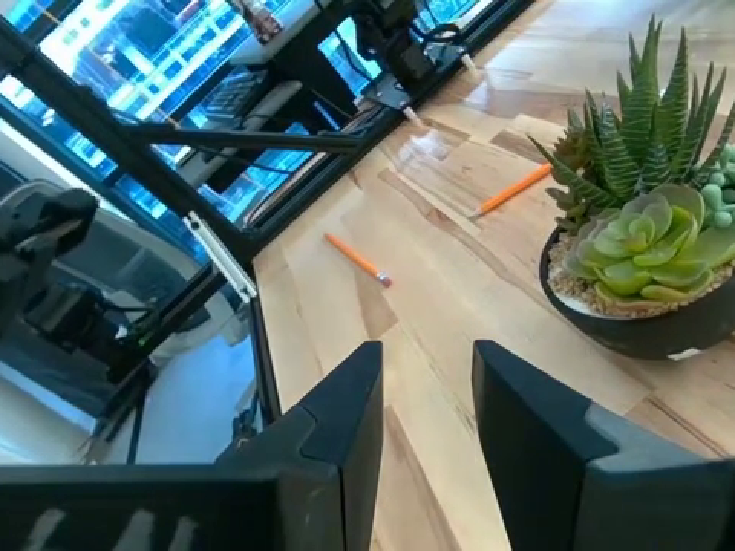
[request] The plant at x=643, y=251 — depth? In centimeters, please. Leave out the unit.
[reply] 21.4
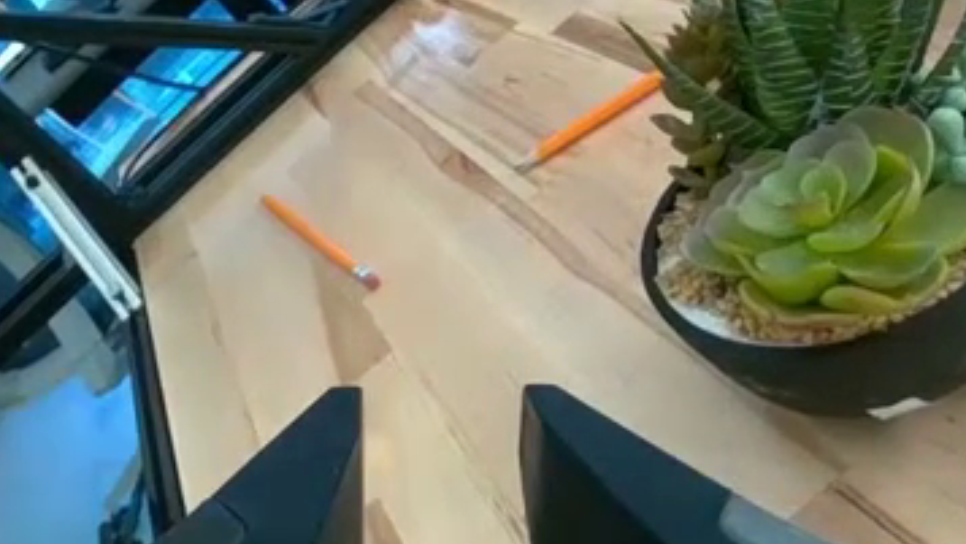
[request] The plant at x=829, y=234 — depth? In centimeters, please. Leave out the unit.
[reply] 21.1
